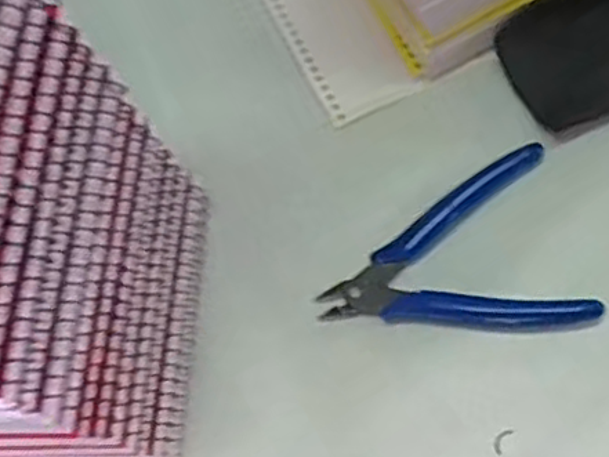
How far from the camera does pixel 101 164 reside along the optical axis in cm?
32.2

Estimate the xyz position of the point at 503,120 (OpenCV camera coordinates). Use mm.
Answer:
(96, -53, 385)

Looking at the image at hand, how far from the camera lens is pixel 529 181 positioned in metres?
0.372

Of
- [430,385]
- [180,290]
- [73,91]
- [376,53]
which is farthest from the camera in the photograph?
[376,53]

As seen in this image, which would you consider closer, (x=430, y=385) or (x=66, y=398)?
(x=66, y=398)

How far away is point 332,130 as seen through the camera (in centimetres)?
40.7

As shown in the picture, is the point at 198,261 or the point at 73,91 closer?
the point at 73,91

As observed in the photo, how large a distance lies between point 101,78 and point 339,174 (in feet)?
0.382

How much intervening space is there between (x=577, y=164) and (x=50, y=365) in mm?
236

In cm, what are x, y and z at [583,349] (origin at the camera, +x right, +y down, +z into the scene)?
(12.1, 5.3, 33.4)

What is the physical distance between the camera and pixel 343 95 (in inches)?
16.36

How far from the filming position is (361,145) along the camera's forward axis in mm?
400

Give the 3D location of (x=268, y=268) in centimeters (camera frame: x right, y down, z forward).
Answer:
(-1.5, 1.9, 38.4)

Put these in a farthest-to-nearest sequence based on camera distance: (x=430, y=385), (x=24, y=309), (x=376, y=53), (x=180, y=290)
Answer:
(x=376, y=53)
(x=180, y=290)
(x=430, y=385)
(x=24, y=309)

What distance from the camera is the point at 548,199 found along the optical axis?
0.367 meters

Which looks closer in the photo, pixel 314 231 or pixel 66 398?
pixel 66 398

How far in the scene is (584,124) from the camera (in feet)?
1.222

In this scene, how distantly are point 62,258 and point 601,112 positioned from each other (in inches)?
9.46

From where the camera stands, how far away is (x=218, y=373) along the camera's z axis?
1.233 ft

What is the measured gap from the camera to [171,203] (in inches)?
14.91

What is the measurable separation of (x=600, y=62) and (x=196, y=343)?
230 millimetres

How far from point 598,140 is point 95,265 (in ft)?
0.737

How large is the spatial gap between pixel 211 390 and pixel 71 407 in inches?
3.39
